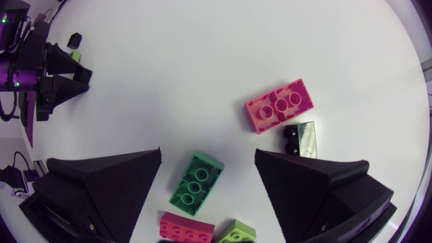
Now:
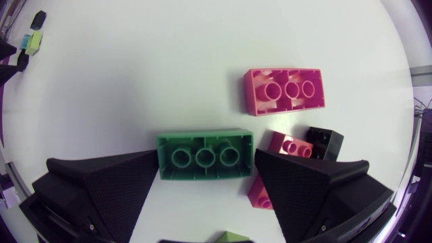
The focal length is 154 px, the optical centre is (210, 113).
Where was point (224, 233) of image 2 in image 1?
[233, 221]
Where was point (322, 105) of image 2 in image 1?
[312, 106]
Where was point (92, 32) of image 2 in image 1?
[131, 56]
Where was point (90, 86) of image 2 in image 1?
[131, 98]
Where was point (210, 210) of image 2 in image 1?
[221, 197]
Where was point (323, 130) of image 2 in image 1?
moved
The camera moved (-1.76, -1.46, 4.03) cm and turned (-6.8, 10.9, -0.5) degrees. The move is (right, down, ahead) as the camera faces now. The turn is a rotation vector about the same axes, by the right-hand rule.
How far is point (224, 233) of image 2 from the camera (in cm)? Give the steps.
In image 1: (233, 221)
Lens distortion: too large to triangulate
Depth by eye ≈ 12.1 cm
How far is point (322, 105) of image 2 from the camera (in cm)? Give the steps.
In image 1: (312, 106)
Lens distortion: too large to triangulate
Depth by eye ≈ 9.8 cm
